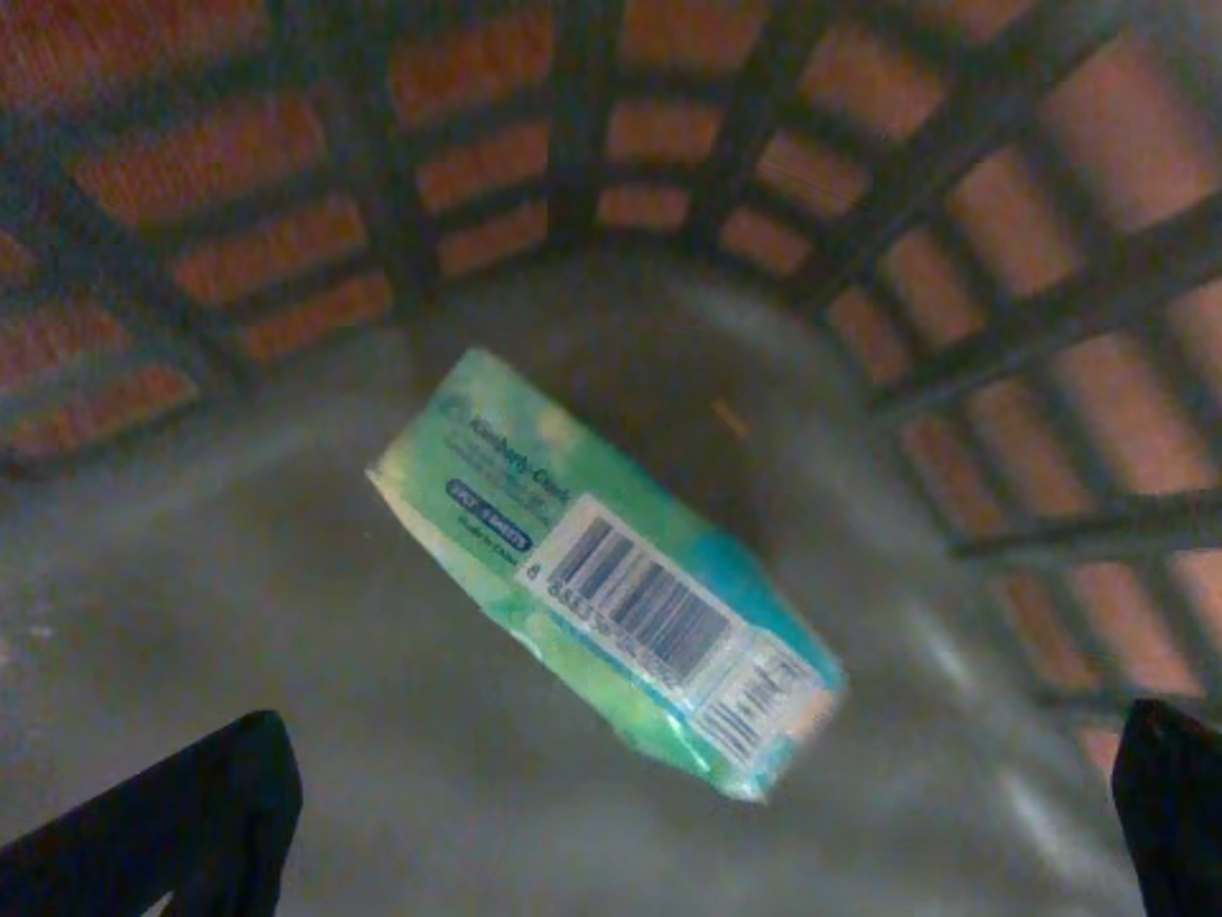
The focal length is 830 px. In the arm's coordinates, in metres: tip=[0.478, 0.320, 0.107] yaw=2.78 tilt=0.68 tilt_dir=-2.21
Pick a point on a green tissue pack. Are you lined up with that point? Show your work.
Green tissue pack: at (622, 587)
Going straight down, the gripper lands at: (666, 723)
Offset right in the image ≈ -0.007 m
Offset up in the image ≈ 0.021 m
Image right, in the arm's axes = (cos(yaw), sin(yaw)) = (cos(2.78), sin(2.78)) = (-0.935, 0.354)
Image up, in the arm's axes = (-sin(yaw), cos(yaw)) = (-0.354, -0.935)
Move = offset right × image right + offset up × image up = -0.007 × (-0.935, 0.354) + 0.021 × (-0.354, -0.935) = (-0.001, -0.022) m
Target = tip + move = (0.478, 0.320) + (-0.001, -0.022) = (0.477, 0.298) m
Distance to move = √((-0.001)² + (-0.022)²) = 0.022 m
Lined up (within 0.02 m)? 0.022 ≥ 0.02, so no
